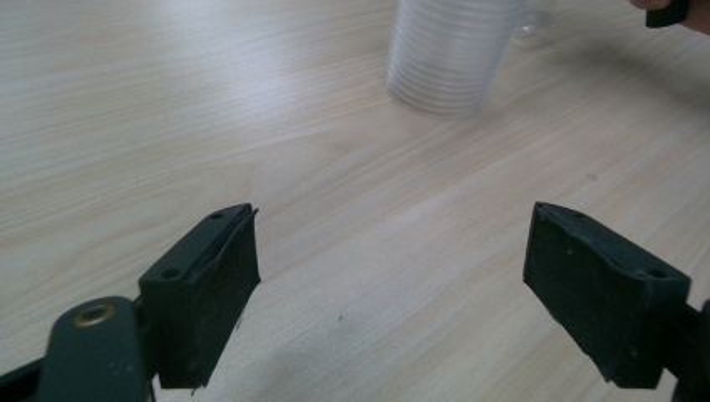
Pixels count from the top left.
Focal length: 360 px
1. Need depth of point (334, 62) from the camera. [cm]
Point (334, 62) sits about 26.3cm away.
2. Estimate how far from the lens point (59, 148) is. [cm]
Maybe 18.8cm.
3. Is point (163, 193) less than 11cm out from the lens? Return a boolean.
false
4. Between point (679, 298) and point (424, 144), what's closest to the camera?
Point (679, 298) is closest.
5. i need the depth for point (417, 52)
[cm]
Its depth is about 21.0cm.
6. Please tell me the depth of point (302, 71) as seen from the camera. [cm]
It's about 25.3cm away.
